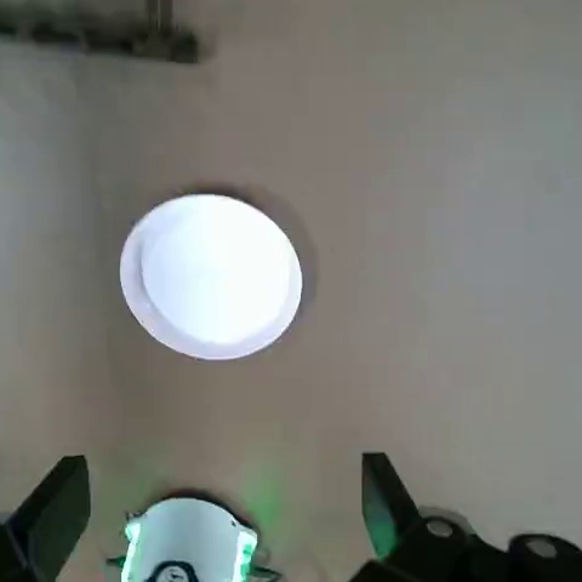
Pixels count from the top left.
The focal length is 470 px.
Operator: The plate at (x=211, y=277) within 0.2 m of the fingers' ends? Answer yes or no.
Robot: no
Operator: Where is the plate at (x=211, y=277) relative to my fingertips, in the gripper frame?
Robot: 0.038 m to the left, 0.032 m up, 0.337 m forward
